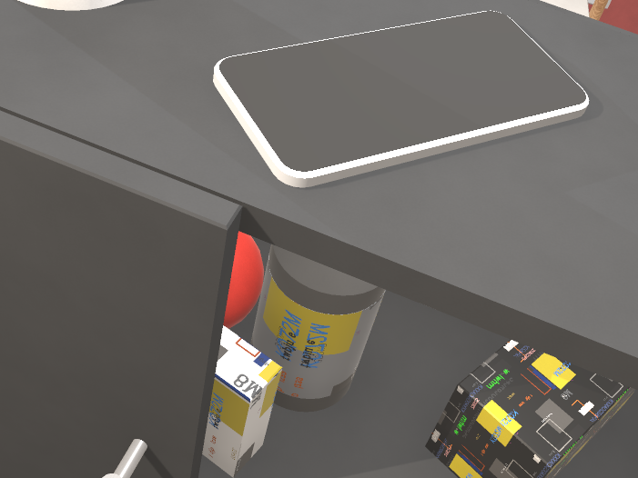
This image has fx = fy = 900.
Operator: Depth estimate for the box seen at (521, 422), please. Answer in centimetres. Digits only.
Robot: 48.4
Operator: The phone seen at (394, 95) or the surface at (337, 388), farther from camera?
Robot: surface at (337, 388)
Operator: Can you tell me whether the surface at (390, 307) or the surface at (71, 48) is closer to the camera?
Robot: surface at (71, 48)
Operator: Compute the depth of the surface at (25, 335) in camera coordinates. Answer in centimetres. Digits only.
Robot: 42.7
